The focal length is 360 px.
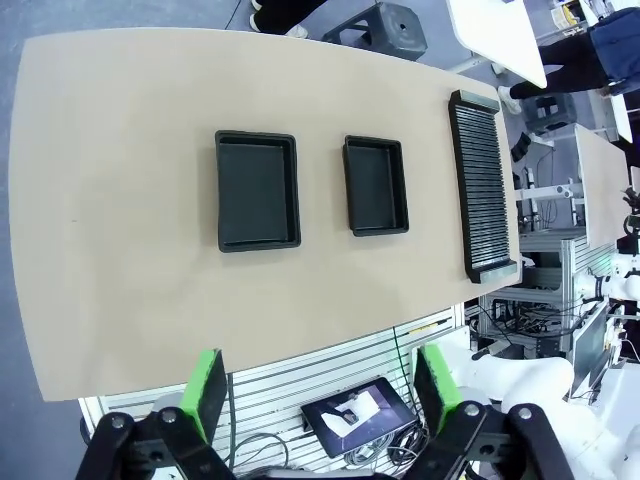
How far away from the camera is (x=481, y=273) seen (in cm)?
81.2

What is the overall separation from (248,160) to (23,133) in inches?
15.12

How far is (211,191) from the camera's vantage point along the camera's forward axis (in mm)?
554

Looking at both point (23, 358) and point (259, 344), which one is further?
point (23, 358)

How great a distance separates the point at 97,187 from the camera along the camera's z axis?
0.466m

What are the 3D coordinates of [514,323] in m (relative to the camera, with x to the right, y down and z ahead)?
(1.205, 0.491, 1.979)

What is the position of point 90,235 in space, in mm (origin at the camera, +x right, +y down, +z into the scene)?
(-342, -13, 462)

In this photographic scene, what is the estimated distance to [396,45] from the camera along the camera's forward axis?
1361 mm

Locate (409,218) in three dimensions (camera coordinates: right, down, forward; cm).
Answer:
(19.1, -5.5, 75.5)

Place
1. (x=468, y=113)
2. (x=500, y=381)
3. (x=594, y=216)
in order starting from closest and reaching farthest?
(x=500, y=381) < (x=468, y=113) < (x=594, y=216)

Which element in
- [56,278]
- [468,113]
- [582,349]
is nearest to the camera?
[56,278]

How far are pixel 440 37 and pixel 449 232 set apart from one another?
6.492 ft

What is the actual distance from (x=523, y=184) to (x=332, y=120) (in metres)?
2.534

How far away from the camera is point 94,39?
44.4cm

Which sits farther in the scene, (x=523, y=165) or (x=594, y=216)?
(x=523, y=165)

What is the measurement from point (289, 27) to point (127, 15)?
74.4 centimetres

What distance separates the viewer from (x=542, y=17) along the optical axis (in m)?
2.939

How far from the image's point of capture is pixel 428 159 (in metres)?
0.786

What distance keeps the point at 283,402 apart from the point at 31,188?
0.664 m

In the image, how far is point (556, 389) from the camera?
2.120ft

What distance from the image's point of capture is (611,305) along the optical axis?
175.9 centimetres

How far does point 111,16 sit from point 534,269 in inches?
101.89

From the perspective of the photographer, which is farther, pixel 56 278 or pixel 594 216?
pixel 594 216
